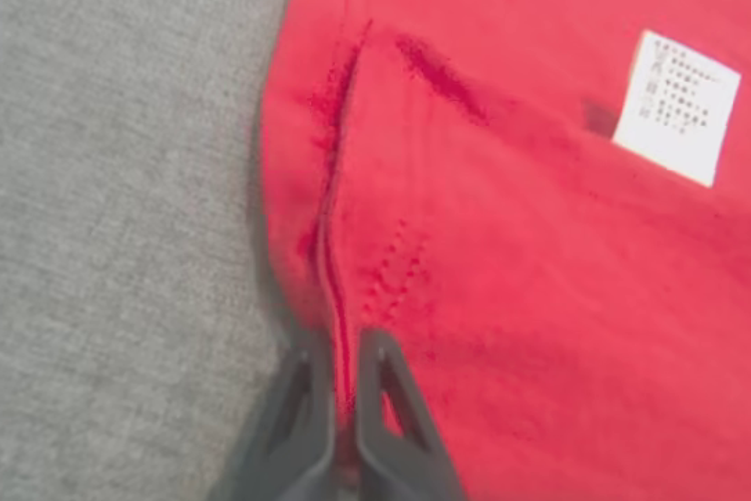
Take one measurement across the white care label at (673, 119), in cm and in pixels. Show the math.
Physical size ~ 2.9 cm
Endpoints: (661, 164), (693, 50)
Size in the image = sqrt((693 - 661)**2 + (164 - 50)**2) = 118 px
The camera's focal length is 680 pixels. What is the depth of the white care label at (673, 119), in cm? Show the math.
Depth = focal length * physical size / size in the image = 680 * 2.9 / 118 = 16.7 cm
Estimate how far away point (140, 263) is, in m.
0.112
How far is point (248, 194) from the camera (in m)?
0.126
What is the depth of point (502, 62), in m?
0.161
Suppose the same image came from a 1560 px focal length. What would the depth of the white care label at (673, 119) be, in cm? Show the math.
Depth = focal length * physical size / size in the image = 1560 * 2.9 / 118 = 38.3 cm
